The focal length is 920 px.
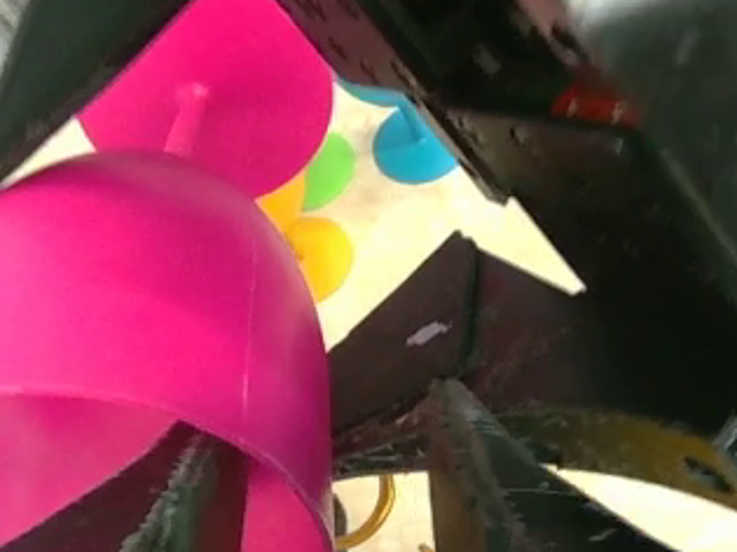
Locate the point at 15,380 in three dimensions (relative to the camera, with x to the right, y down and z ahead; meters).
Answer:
(-0.040, 0.012, 0.102)

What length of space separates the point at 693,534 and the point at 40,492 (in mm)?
451

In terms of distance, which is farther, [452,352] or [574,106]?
[452,352]

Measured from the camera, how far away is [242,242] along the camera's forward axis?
14.5cm

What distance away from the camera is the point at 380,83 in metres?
0.160

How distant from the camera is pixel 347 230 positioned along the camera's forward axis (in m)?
0.689

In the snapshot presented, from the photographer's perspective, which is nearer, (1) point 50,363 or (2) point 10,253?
(1) point 50,363

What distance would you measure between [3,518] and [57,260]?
0.073 m

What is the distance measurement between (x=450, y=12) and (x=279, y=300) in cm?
4.9

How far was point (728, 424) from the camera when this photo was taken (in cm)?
11.4

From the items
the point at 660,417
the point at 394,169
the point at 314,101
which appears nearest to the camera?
the point at 660,417

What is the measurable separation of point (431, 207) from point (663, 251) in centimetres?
56.4

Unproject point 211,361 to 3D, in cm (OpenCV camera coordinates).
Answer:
(-2.0, 1.1, 11.6)

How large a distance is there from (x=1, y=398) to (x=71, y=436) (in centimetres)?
1.7

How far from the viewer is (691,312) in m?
0.123

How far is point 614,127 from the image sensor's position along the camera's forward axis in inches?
3.96

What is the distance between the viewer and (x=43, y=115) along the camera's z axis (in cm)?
13.0

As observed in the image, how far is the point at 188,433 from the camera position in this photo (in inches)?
4.66

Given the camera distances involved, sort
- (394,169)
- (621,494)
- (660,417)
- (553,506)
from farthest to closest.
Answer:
(394,169)
(621,494)
(660,417)
(553,506)

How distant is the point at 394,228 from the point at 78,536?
1.967 feet

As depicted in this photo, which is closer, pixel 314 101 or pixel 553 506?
pixel 553 506

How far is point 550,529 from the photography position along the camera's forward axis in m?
0.088

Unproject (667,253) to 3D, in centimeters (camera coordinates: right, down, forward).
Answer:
(3.7, -0.3, 11.5)
